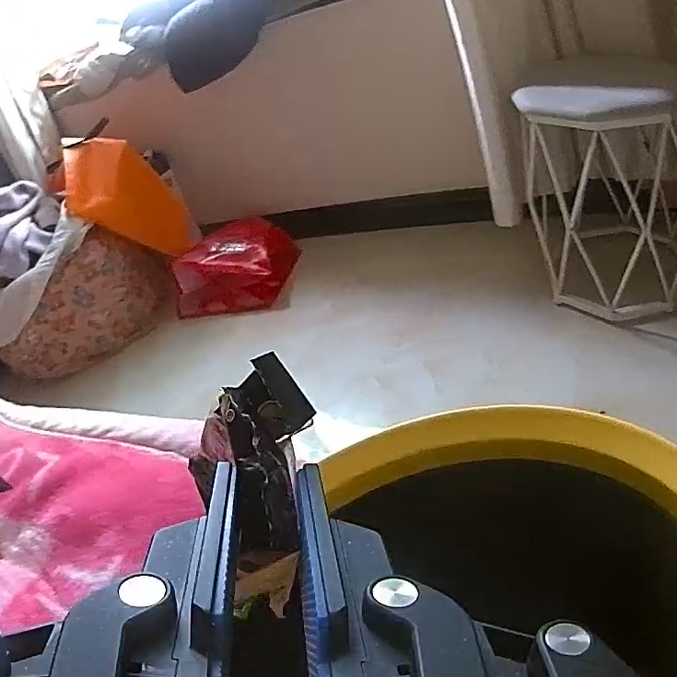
[INFO] orange bag pixel: [124, 200]
[INFO] distance camera to the pink blanket at [87, 476]: 38 cm.
[INFO] pixel of the red bag: [235, 274]
